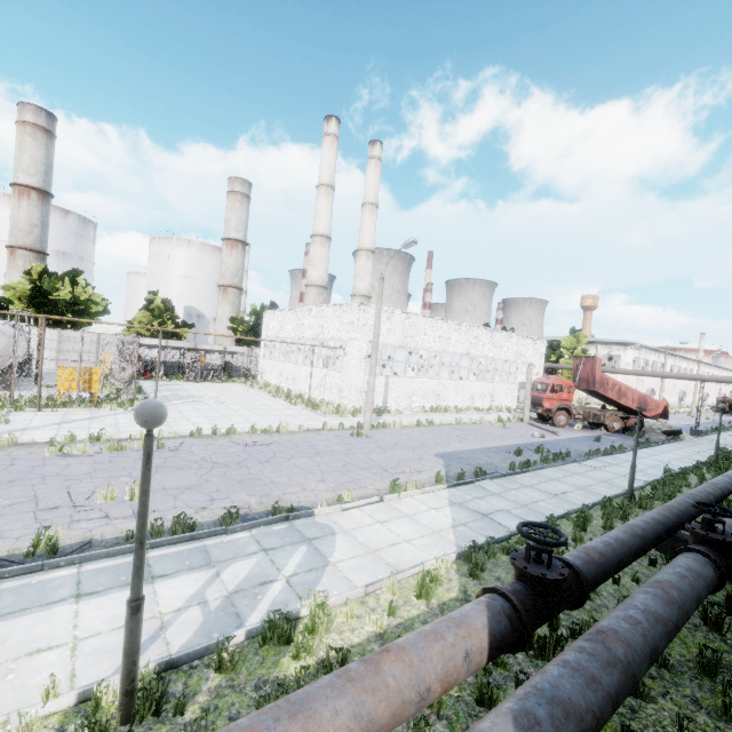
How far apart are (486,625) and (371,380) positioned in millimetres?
16357

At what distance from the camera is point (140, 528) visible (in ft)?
12.6

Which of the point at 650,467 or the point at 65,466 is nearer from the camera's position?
the point at 65,466

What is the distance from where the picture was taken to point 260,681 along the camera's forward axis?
15.0 ft

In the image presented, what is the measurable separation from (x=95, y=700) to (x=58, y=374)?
65.2 ft

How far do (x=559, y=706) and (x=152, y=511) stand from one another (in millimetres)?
8595

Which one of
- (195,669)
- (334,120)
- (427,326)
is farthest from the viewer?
(334,120)

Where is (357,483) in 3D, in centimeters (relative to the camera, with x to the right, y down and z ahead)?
(-28, 382, 1192)

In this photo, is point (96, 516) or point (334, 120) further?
point (334, 120)

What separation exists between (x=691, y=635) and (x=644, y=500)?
688 cm

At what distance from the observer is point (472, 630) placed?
4.06m

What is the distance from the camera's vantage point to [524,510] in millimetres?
10992

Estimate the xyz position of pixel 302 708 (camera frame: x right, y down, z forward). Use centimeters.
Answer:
(-51, 276, 295)

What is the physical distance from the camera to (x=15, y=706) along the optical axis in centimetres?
398

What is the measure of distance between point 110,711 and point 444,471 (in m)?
11.7

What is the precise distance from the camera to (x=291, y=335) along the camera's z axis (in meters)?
34.8

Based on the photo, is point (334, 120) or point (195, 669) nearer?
point (195, 669)

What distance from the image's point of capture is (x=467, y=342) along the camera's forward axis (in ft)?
110

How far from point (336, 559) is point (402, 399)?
2231 cm

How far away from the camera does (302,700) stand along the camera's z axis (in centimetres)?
301

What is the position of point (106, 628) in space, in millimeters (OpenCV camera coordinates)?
(-3633, 3681, 5133)

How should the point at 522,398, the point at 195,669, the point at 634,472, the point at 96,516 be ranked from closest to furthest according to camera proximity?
the point at 195,669, the point at 96,516, the point at 634,472, the point at 522,398

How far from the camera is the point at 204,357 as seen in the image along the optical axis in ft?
118
